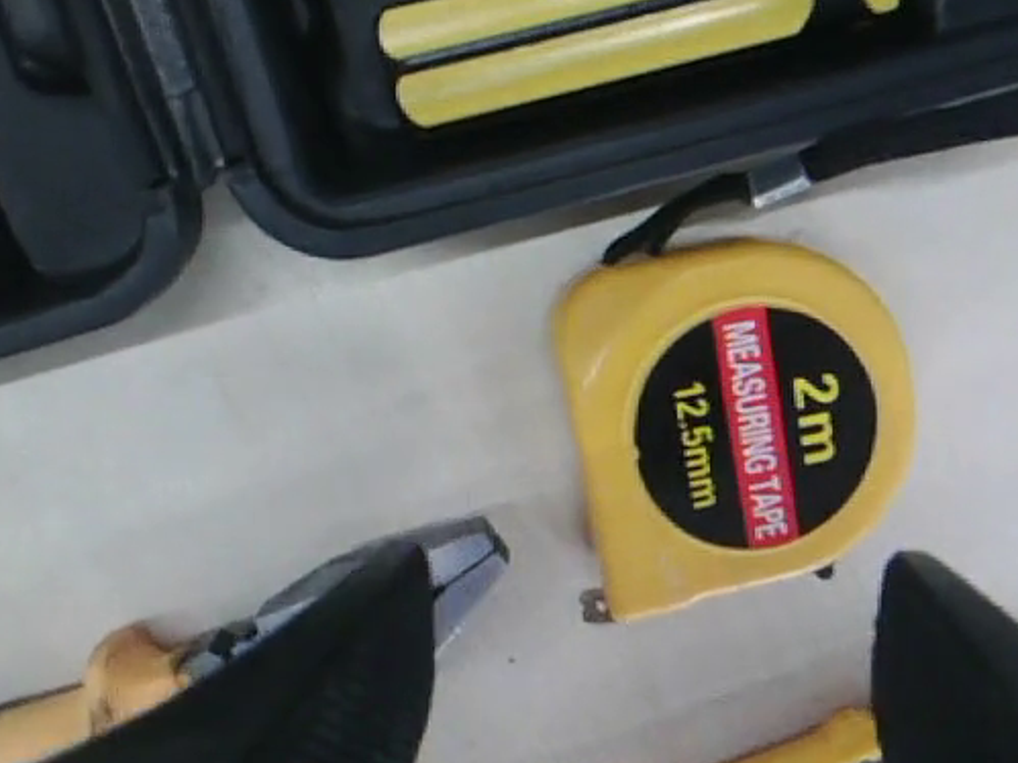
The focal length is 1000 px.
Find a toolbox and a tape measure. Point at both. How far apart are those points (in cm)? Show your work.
Toolbox: at (380, 82), depth ≈ 14.5 cm
Tape measure: at (739, 388), depth ≈ 16.2 cm
Gap across the image ≈ 6.9 cm
Depth gap = 16.2 - 14.5 = 1.7 cm
Straight-line distance = sqrt(gap across the image^2 + depth gap^2) = sqrt(6.9^2 + 1.7^2) = 7.1 cm
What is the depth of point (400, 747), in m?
0.107
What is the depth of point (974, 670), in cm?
9.1
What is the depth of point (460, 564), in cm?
16.6
